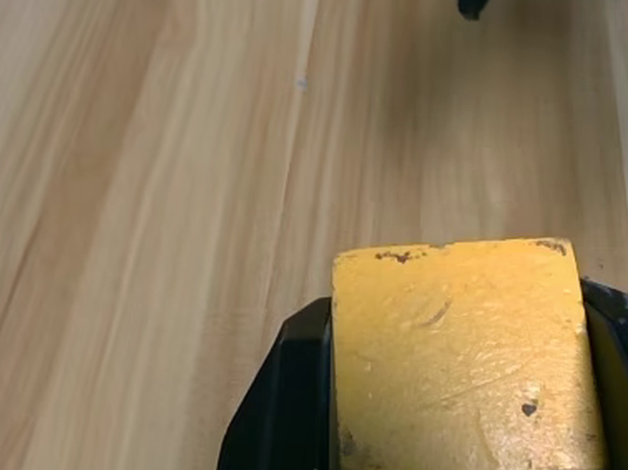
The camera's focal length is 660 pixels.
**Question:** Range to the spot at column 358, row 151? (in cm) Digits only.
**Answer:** 27.9

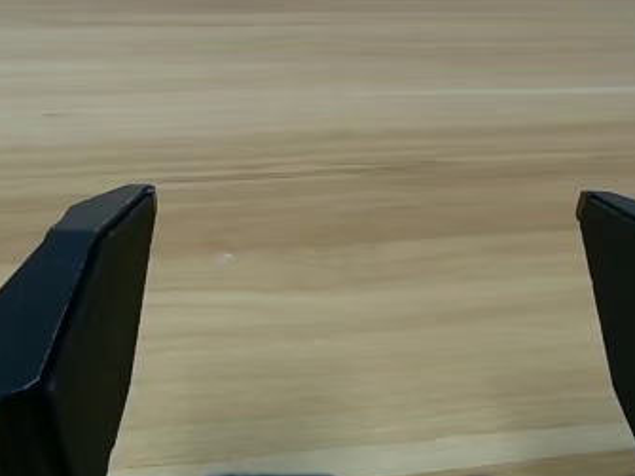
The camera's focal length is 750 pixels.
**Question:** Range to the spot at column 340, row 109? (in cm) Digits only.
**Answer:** 29.1

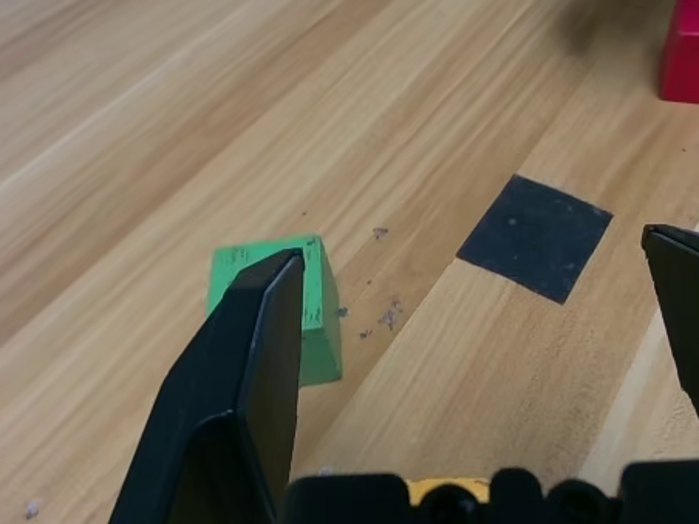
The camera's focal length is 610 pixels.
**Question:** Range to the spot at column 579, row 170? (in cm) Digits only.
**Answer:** 27.0

